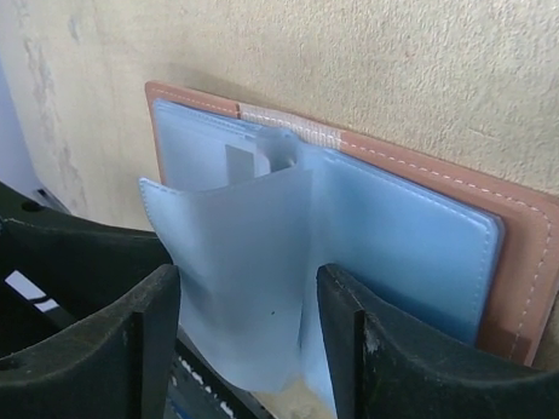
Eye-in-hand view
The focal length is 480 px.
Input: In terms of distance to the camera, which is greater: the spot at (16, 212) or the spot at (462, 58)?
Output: the spot at (16, 212)
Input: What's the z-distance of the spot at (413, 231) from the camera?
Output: roughly 116 millimeters
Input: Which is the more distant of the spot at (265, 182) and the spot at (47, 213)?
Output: the spot at (47, 213)
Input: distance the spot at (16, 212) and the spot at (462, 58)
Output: roughly 165 millimeters
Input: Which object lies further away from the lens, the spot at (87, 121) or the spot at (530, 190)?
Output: the spot at (87, 121)
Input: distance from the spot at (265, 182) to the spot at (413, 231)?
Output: roughly 43 millimeters
